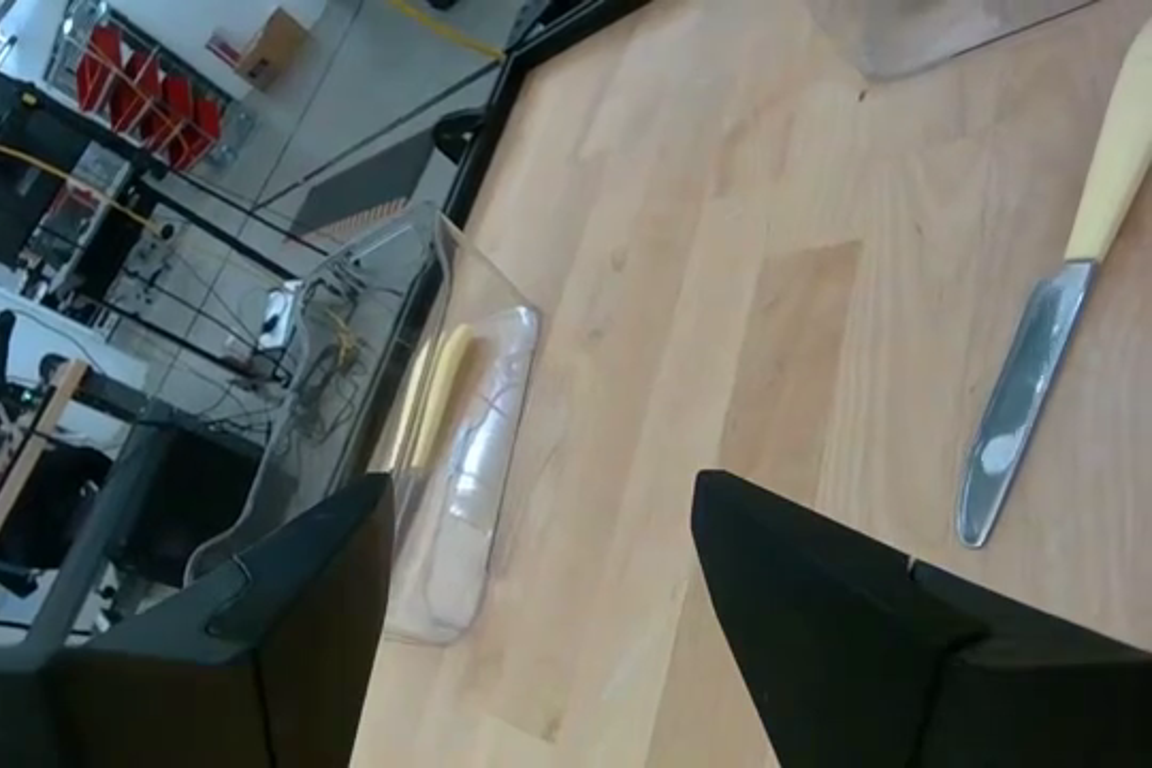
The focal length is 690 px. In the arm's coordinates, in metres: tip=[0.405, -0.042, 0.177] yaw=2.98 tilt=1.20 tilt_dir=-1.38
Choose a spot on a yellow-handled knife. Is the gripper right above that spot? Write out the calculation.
Yellow-handled knife: pixel (978, 510)
Going straight down, the gripper lands at: (908, 743)
Offset right in the image: about 0.047 m
Offset up in the image: about 0.063 m
Image right, in the arm's axes = (cos(yaw), sin(yaw)) = (cos(2.98), sin(2.98)) = (-0.987, 0.161)
Image up, in the arm's axes = (-sin(yaw), cos(yaw)) = (-0.161, -0.987)
Move = offset right * image right + offset up * image up = 0.047 * (-0.987, 0.161) + 0.063 * (-0.161, -0.987) = (-0.057, -0.055) m
Goal = tip + move = (0.405, -0.042) + (-0.057, -0.055) = (0.348, -0.097) m
Distance to move = sqrt((-0.057)^2 + (-0.055)^2) = 0.079 m
Lined up (within 0.02 m)? 0.079 >= 0.02, so no
